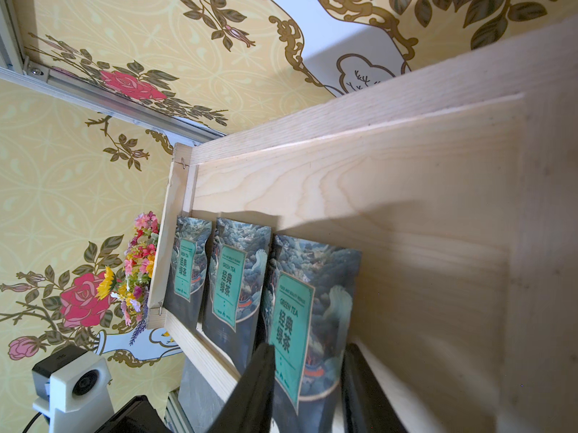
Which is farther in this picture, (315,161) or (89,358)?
(89,358)

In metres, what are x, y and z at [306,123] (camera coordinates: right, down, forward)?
(0.011, -0.051, 0.143)

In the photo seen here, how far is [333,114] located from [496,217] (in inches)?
3.36

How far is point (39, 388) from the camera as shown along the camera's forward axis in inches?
8.84

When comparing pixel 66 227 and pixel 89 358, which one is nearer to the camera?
pixel 89 358

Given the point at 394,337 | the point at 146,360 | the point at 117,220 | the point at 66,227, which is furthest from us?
the point at 146,360

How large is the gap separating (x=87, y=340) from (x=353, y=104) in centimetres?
78.9

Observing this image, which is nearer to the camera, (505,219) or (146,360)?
(505,219)

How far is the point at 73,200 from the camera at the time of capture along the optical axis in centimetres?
58.1

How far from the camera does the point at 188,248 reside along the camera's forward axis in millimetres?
230

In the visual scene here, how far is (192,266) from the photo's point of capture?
221mm

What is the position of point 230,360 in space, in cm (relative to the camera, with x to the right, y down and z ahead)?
(-4.0, 9.4, 17.2)

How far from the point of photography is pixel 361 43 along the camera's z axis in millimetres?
275

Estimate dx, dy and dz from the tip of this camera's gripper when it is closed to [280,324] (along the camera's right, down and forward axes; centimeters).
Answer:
(-1.0, -0.4, 1.9)

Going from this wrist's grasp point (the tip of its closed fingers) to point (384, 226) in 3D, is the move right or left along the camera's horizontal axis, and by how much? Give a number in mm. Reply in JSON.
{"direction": "right", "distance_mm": 35}

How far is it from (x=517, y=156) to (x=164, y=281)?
0.288m

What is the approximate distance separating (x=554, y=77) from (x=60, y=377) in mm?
346

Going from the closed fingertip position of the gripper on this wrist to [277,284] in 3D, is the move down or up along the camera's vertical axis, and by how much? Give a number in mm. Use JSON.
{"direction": "up", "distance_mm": 18}

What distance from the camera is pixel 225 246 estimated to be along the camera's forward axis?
0.187 metres

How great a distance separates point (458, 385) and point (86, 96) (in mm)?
749

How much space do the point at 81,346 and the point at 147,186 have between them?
38.9cm

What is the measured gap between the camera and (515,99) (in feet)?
0.242

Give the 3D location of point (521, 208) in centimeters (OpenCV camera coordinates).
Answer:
(7.0, -0.2, 6.9)

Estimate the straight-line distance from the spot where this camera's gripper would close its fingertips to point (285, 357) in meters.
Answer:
0.015

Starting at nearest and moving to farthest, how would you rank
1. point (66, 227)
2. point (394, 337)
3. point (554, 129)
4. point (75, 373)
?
1. point (554, 129)
2. point (394, 337)
3. point (75, 373)
4. point (66, 227)

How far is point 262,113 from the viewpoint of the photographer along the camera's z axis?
1.690 feet

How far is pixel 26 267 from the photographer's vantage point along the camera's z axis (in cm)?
54.2
